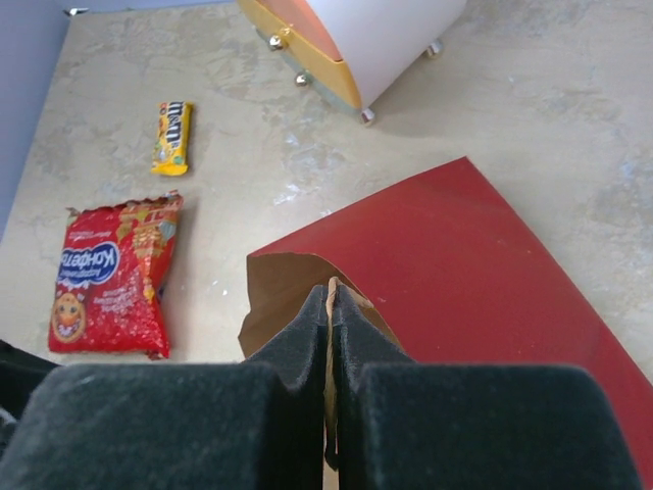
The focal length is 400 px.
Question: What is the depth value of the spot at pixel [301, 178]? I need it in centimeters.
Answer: 55.8

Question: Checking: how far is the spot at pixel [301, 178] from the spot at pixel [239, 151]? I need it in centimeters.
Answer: 11.4

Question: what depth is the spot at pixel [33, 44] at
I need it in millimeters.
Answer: 749

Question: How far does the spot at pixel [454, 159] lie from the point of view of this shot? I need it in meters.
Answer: 0.500

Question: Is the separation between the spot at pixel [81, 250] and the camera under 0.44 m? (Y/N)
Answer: N.

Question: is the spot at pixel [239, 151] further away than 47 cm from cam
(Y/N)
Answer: Y.

